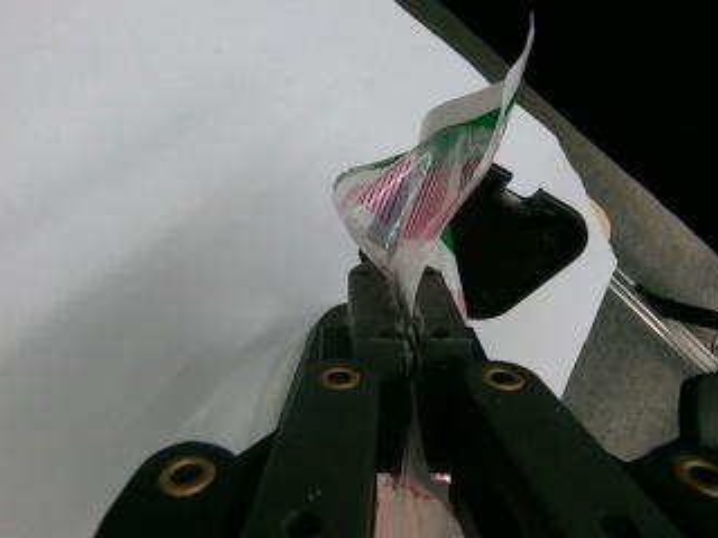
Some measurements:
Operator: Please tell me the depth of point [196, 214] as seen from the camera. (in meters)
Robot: Approx. 0.296 m
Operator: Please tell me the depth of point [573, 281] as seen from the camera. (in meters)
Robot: Approx. 0.389 m
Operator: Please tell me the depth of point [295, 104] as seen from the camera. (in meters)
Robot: Approx. 0.353 m
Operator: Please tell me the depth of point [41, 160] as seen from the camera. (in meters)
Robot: Approx. 0.273 m
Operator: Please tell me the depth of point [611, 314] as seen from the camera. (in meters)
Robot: Approx. 1.272 m
